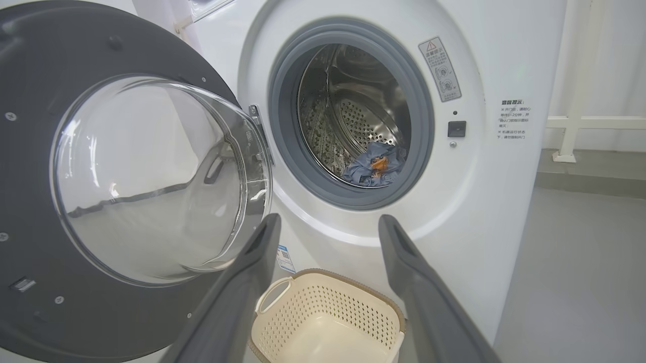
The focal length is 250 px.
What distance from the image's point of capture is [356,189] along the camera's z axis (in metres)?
0.524

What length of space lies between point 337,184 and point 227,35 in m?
0.354

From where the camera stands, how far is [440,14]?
26.8 cm

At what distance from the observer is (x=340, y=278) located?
52.0 cm

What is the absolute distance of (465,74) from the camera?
0.283m

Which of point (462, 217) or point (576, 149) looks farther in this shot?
point (576, 149)

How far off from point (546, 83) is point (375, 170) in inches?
12.70

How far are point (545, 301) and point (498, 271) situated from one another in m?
0.292

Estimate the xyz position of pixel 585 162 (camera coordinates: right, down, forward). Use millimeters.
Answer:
(911, -62, 805)

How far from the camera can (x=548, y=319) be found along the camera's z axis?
0.466m

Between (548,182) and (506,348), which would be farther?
(548,182)

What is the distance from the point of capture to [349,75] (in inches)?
25.43

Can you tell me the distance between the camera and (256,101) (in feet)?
1.625

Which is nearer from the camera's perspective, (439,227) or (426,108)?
(426,108)

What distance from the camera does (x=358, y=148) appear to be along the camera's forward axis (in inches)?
29.37

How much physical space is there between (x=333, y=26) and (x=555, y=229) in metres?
0.821

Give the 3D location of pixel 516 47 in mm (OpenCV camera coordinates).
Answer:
(198, -135, 241)
